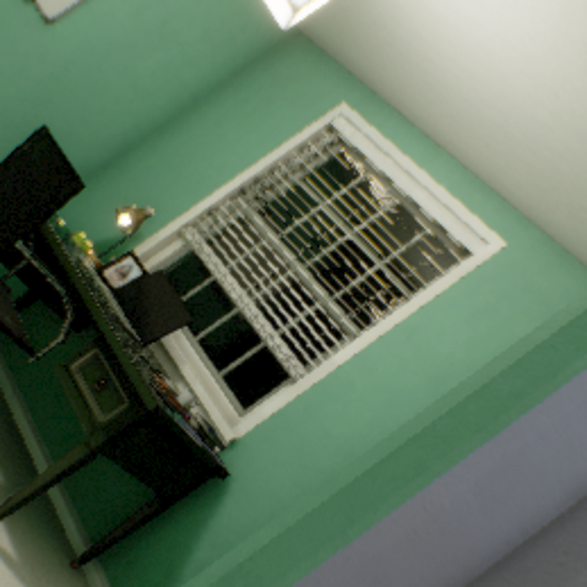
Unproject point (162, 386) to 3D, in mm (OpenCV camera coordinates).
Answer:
(-510, 368, 2761)

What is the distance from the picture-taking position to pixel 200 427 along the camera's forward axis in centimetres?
291

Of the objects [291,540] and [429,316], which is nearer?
[291,540]

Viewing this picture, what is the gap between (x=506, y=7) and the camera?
2581 millimetres

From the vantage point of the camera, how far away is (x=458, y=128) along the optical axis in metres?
3.42

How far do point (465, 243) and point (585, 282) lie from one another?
550 millimetres

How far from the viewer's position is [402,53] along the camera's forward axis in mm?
3466

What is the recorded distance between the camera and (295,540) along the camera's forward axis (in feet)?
2.64

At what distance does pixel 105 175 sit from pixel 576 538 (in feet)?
12.8

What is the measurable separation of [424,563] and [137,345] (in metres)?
2.39

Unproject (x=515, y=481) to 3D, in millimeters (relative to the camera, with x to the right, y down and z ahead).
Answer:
(235, 203, 765)

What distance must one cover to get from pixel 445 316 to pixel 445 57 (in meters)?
1.09

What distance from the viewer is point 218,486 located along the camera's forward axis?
3048 mm

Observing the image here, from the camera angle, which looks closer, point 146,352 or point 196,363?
point 146,352

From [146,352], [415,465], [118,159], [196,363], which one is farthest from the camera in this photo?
[118,159]

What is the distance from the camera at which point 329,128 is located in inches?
159

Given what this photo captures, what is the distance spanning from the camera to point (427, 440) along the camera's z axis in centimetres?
83

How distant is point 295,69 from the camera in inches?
170

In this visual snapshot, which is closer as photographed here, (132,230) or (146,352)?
(146,352)

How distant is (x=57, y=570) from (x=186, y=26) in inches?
112

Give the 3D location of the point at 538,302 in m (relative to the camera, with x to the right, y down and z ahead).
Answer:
(1.04, 0.05, 3.13)

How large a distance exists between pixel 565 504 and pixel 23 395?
3257mm

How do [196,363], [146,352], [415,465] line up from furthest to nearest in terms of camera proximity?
[196,363] > [146,352] > [415,465]
